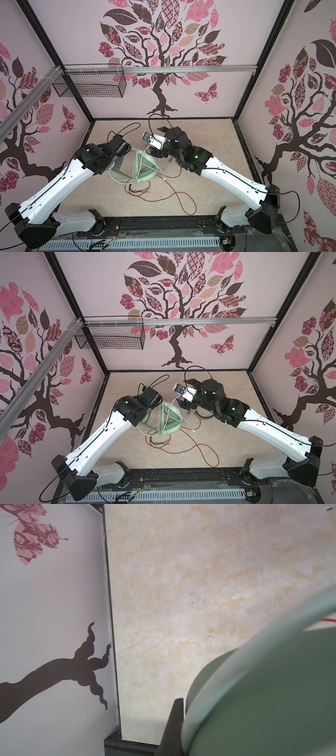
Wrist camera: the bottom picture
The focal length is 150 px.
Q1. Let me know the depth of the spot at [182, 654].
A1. 36.1 cm.

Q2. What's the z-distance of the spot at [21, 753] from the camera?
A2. 34.3 cm.

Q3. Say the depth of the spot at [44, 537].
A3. 41.3 cm.

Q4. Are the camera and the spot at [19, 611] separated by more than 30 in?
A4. No.

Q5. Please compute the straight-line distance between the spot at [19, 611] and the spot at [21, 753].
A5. 26.3 cm.

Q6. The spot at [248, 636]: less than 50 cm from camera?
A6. Yes.

